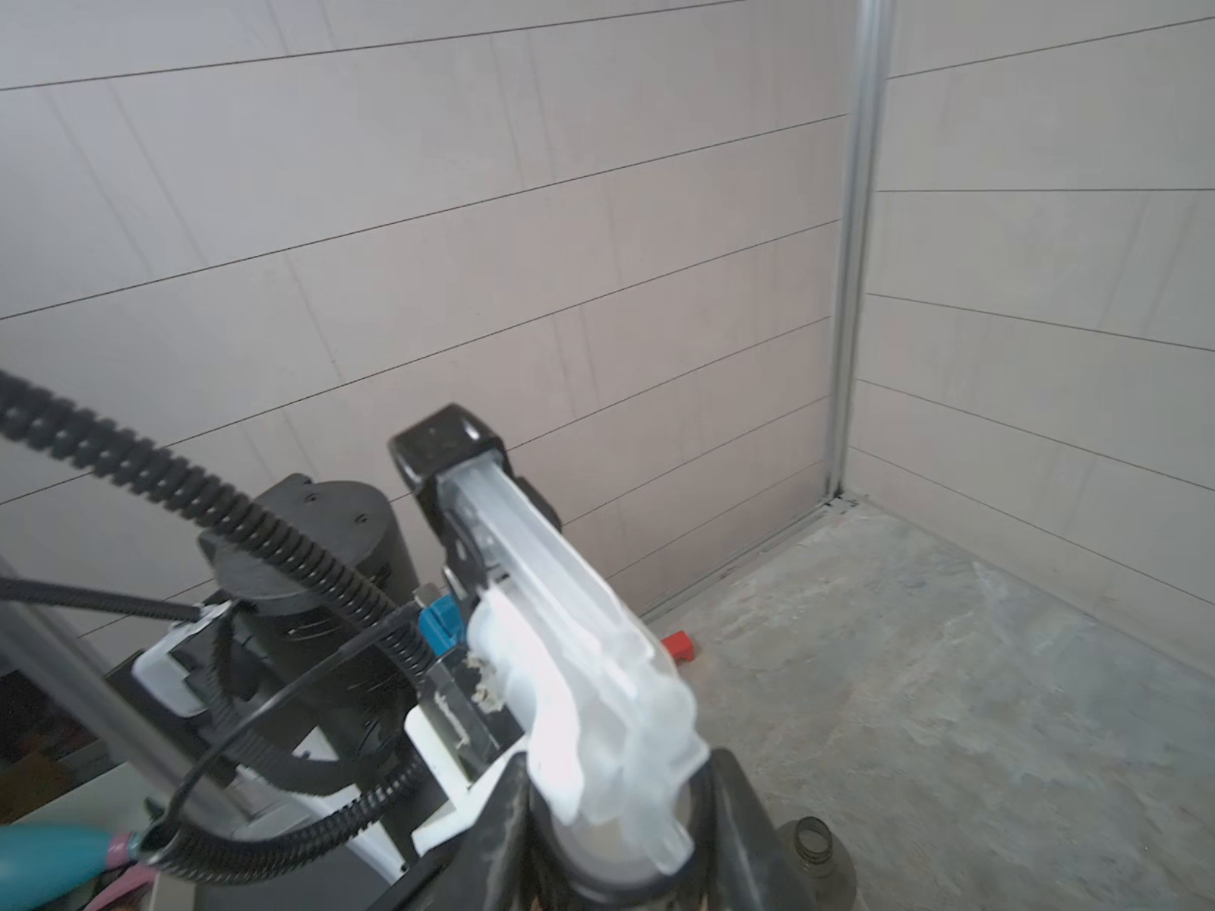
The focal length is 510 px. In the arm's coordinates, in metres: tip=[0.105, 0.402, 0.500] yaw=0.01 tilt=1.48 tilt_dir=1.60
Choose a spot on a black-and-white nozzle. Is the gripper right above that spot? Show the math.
Black-and-white nozzle: at (581, 654)
Going straight down, the gripper lands at: (621, 775)
Offset right in the picture: about 0.001 m
Offset up in the picture: about -0.001 m
Picture right, in the arm's axes = (cos(yaw), sin(yaw)) = (cos(0.01), sin(0.01)) = (1.000, 0.010)
Picture up, in the arm's axes = (-sin(yaw), cos(yaw)) = (-0.010, 1.000)
Move = offset right * picture right + offset up * picture up = 0.001 * (1.000, 0.010) + (-0.001) * (-0.010, 1.000) = (0.001, -0.001) m
Target = tip + move = (0.105, 0.402) + (0.001, -0.001) = (0.106, 0.401) m
Distance to move = sqrt(0.001^2 + (-0.001)^2) = 0.001 m
Lined up (within 0.02 m)? 0.001 < 0.02, so yes
